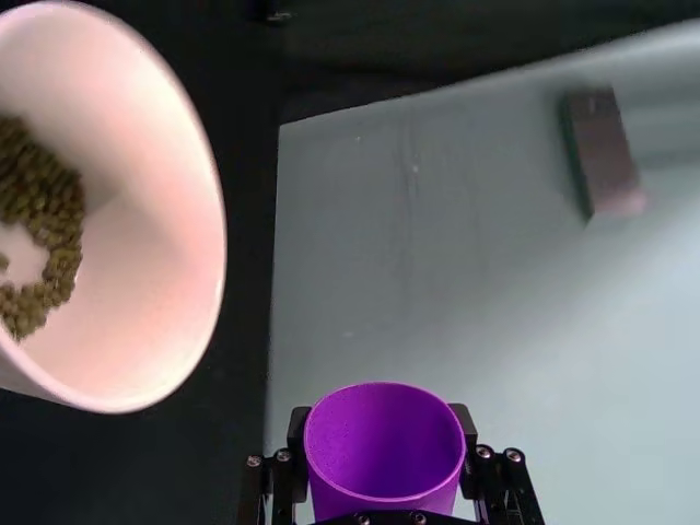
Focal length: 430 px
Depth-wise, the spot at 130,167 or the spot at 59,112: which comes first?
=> The spot at 59,112.
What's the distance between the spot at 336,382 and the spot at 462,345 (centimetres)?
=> About 22.4 cm.
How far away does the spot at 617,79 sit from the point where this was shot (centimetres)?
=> About 82.4 cm.
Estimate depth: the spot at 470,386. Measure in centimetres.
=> About 70.5 cm.
